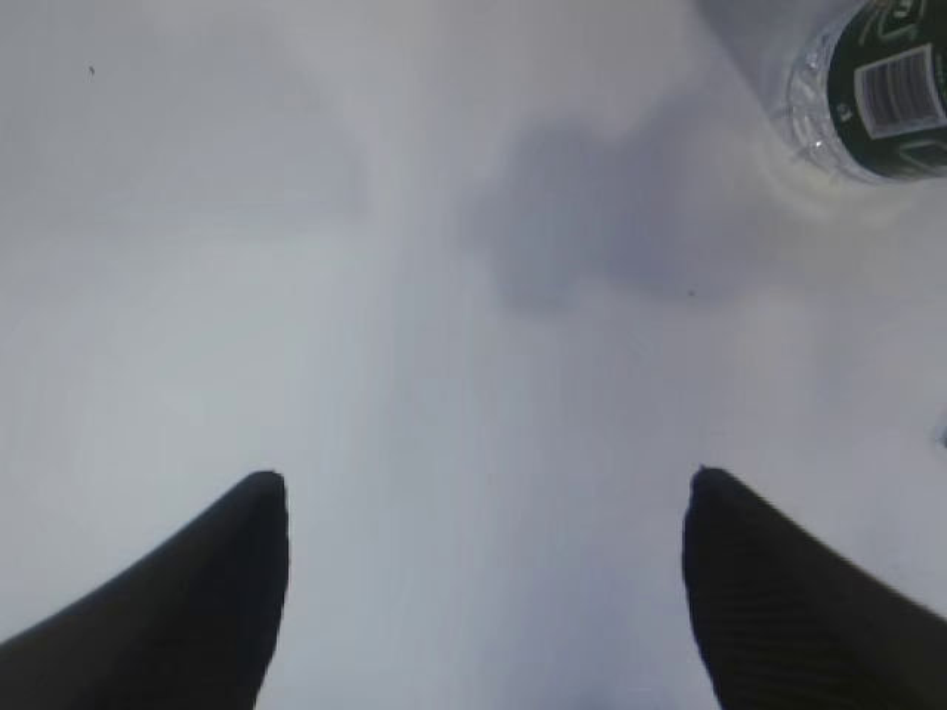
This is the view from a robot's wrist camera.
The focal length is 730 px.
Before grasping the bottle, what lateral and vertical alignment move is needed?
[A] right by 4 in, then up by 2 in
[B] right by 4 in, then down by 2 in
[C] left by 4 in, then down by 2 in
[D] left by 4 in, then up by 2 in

[A] right by 4 in, then up by 2 in

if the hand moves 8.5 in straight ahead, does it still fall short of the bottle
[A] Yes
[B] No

[B] No

